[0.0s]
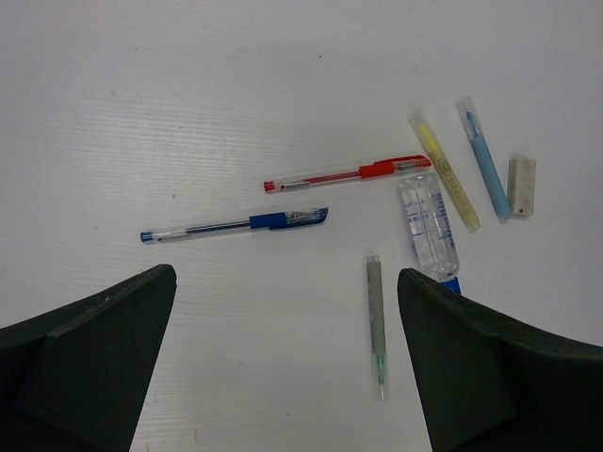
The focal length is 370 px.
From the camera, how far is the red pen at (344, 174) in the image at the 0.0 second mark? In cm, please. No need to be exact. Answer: Roughly 31 cm.
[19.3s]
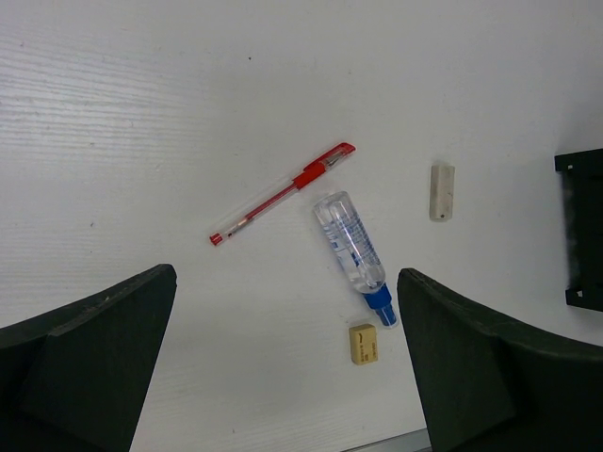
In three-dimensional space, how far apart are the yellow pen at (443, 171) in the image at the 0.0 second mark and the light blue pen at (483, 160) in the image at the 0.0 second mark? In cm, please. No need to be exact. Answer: Roughly 4 cm.
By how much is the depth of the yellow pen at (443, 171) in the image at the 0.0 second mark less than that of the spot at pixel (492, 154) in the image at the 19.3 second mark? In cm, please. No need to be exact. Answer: 7 cm.
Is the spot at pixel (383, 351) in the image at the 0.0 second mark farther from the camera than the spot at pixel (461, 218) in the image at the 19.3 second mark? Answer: No.
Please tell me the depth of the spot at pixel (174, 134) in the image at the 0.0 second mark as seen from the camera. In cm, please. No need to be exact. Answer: Roughly 30 cm.
